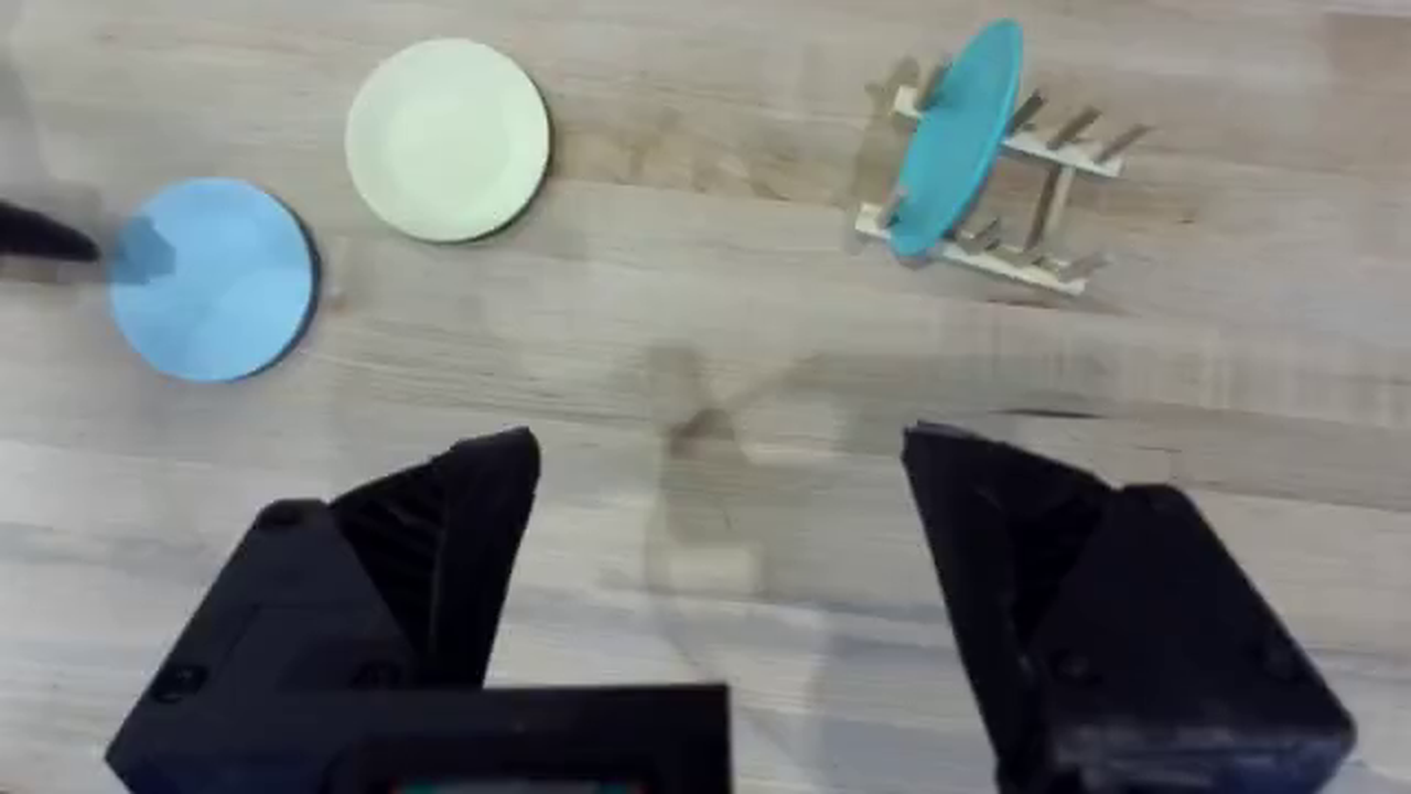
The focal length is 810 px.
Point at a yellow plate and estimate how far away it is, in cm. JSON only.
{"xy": [448, 135], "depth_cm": 45.5}
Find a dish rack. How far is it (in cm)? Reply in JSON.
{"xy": [1037, 210], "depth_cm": 44.9}
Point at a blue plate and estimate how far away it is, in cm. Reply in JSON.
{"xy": [214, 281], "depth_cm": 45.7}
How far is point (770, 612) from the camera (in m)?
0.446
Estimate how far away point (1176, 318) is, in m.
0.445
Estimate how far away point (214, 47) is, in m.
0.465
